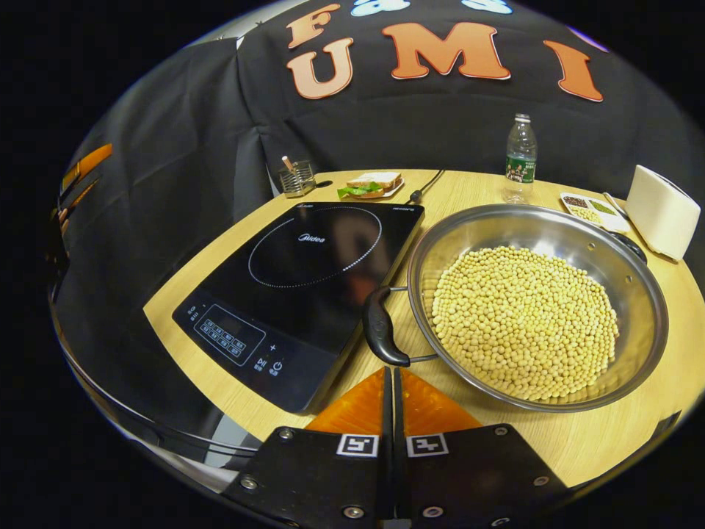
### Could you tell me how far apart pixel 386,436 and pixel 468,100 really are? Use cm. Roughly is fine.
about 80 centimeters

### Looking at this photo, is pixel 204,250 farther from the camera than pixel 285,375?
yes

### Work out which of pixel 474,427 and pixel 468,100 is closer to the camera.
pixel 474,427

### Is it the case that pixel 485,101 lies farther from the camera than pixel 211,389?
yes

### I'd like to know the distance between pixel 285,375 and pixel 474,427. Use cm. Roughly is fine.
about 15 centimeters

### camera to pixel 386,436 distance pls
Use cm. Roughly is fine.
about 7 centimeters

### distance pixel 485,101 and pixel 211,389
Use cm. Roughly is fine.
about 93 centimeters

